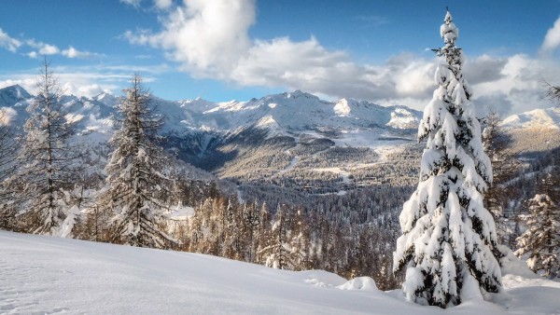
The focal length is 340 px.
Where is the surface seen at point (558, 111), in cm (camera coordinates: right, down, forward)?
(837, -139, 1008)

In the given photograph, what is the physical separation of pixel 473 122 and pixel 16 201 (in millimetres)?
22503

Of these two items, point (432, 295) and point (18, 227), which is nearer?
point (432, 295)

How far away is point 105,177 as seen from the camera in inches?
836

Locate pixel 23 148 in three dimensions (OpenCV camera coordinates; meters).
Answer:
(-14.51, -0.50, 18.98)

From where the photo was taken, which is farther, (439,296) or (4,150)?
(4,150)

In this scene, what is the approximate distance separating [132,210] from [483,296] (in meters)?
17.9

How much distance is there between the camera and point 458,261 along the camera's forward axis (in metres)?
11.8

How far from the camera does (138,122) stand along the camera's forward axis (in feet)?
67.7

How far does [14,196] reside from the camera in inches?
730

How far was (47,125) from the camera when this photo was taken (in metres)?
19.3

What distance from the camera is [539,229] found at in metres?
26.4

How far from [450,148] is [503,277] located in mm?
10005

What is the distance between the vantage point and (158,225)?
68.8 feet

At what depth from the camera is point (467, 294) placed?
37.4 feet

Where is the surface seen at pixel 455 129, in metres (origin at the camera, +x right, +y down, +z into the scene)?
(6.49, -1.05, 12.37)

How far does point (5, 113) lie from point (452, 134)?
67.8 feet

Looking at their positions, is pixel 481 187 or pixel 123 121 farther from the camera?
pixel 123 121

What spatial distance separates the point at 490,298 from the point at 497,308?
1.01 m

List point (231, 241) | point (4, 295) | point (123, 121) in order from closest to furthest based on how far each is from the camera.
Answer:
1. point (4, 295)
2. point (123, 121)
3. point (231, 241)

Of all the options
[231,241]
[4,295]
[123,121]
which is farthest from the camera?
[231,241]

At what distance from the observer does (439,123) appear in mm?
12383

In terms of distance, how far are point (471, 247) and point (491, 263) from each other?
4.40 feet
